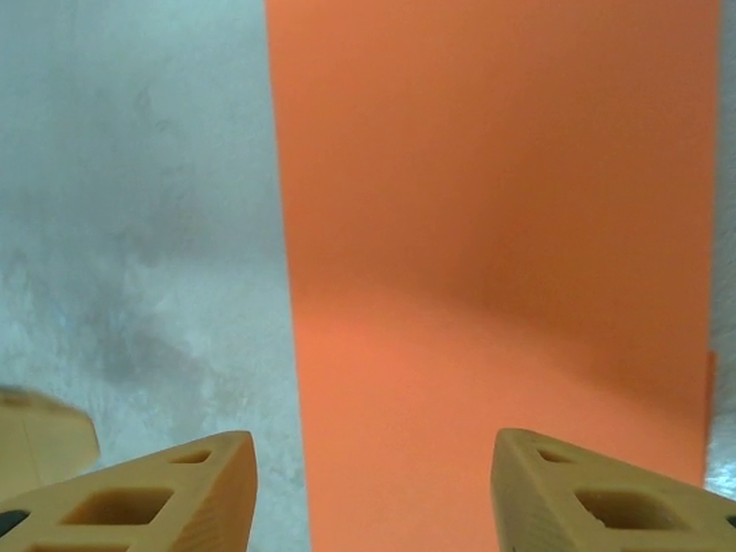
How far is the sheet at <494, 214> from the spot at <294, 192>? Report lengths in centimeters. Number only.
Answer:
6.2
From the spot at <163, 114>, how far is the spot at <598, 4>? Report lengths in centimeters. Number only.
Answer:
14.2
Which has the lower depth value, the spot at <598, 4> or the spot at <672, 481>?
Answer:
spot at <672, 481>
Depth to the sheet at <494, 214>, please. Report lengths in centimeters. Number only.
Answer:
12.2
